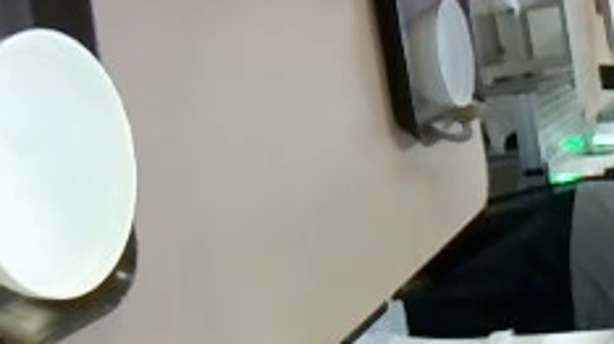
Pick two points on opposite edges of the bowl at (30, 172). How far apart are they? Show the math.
Actual size ≈ 10.7 cm
Opposite edges: (28, 30), (28, 295)
Apparent size = 295 - 30 = 265 px
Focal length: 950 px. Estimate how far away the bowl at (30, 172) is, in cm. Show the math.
Depth = focal length · actual size / apparent size = 950 · 10.7 / 265 = 38.4 cm
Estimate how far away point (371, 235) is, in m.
0.850
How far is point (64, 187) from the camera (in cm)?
40.7
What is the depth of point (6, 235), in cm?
37.4
